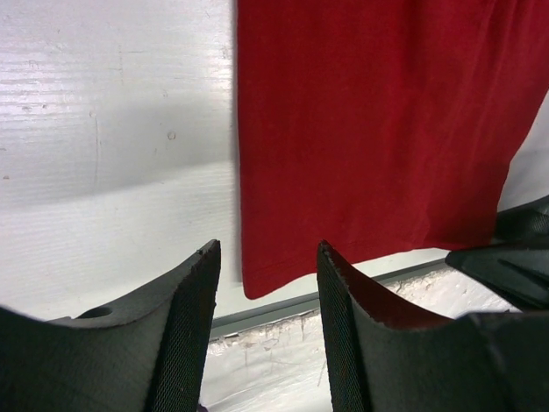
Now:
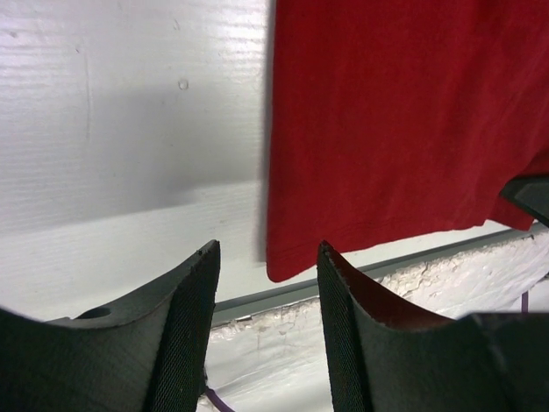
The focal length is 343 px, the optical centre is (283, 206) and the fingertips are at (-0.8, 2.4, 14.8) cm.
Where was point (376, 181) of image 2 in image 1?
[336, 208]
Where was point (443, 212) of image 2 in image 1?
[401, 235]
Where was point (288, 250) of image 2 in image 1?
[261, 269]
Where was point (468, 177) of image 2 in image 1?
[418, 204]
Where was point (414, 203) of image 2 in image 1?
[373, 227]
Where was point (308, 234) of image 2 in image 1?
[278, 255]
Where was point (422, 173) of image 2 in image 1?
[376, 201]
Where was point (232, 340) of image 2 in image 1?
[221, 356]
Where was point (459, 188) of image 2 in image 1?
[412, 214]
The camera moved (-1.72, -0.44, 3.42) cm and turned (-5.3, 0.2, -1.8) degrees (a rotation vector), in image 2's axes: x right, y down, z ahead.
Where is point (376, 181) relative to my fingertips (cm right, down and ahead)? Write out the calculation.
Match in image 1: (336, 208)
Lens distortion: small
With the camera's turn undone = (336, 208) rotated by (5.3, -0.2, 1.8) degrees = (335, 178)
Disparity in x = 335 - 376 = -41 px
Pixels from centre = 335 - 283 = 52 px
Depth = (focal length * move right - pixels from centre * move ahead) / disparity = (343 * (-1.72) - 52 * 3.42) / (-41) = (-589.96 - 177.84) / (-41) = -767.8 / (-41) = 18.7 cm
Right of the camera = (x - centre x) * depth / focal length = (376 - 283) * 18.7 / 343 = 5.1 cm
Down from the camera = (y - centre y) * depth / focal length = (181 - 206) * 18.7 / 343 = -1.4 cm
From the fingertips = (right, down, depth) - fingertips = (5.1, -1.4, 18.7) - (-0.8, 2.4, 14.8) = (5.9, -3.8, 3.9) cm
Between the fingers? no
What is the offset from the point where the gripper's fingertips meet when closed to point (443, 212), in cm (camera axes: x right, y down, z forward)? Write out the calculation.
Match in image 1: (401, 235)
Lens distortion: small
With the camera's turn undone = (401, 235) rotated by (5.3, -0.2, 1.8) degrees = (399, 207)
Disparity in x = 399 - 443 = -44 px
Pixels from centre = 399 - 283 = 116 px
Depth = (focal length * move right - pixels from centre * move ahead) / disparity = (343 * (-1.72) - 116 * 3.42) / (-44) = (-589.96 - 396.72) / (-44) = -986.68 / (-44) = 22.4 cm
Right of the camera = (x - centre x) * depth / focal length = (443 - 283) * 22.4 / 343 = 10.4 cm
Down from the camera = (y - centre y) * depth / focal length = (212 - 206) * 22.4 / 343 = 0.4 cm
From the fingertips = (right, down, depth) - fingertips = (10.4, 0.4, 22.4) - (-0.8, 2.4, 14.8) = (11.2, -2.0, 7.6) cm
Between the fingers? no
